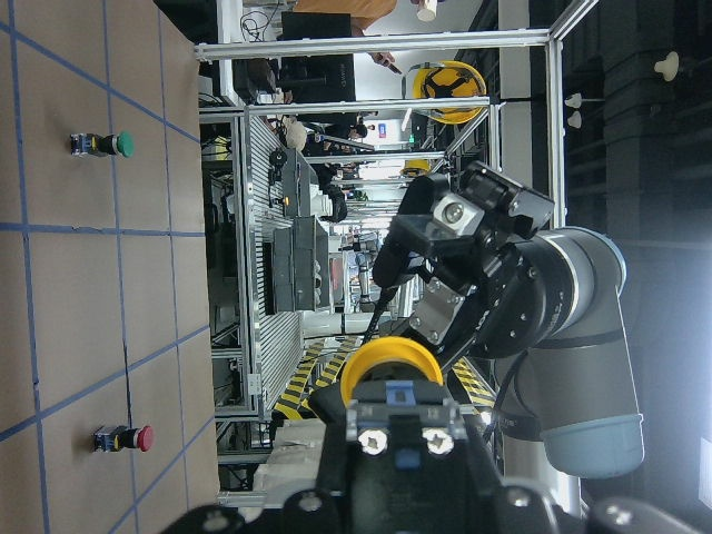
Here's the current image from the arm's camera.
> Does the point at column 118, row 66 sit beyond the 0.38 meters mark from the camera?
yep
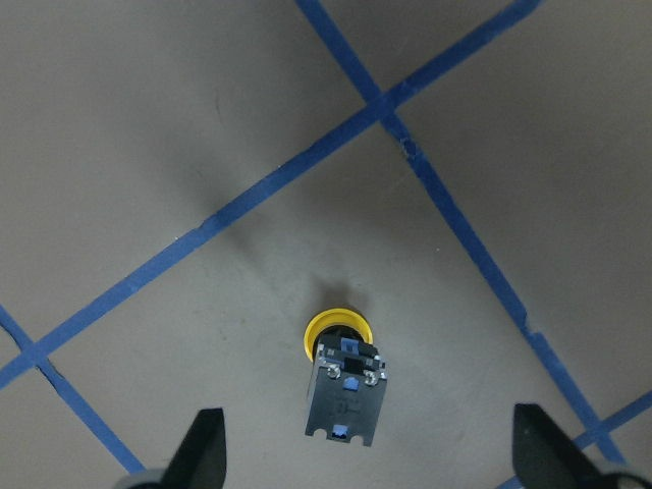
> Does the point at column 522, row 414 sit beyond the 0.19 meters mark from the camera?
nope
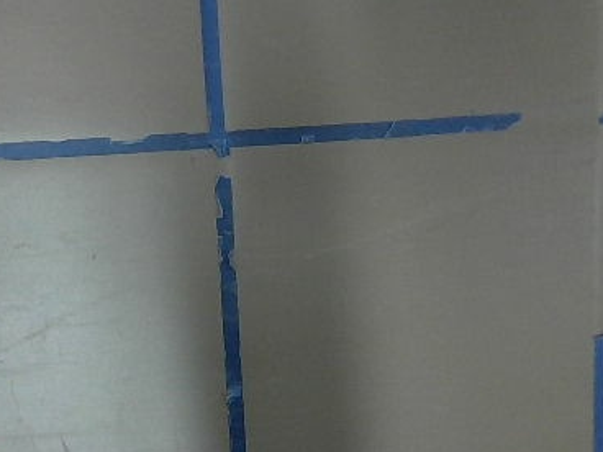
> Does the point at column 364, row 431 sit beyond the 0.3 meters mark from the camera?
yep
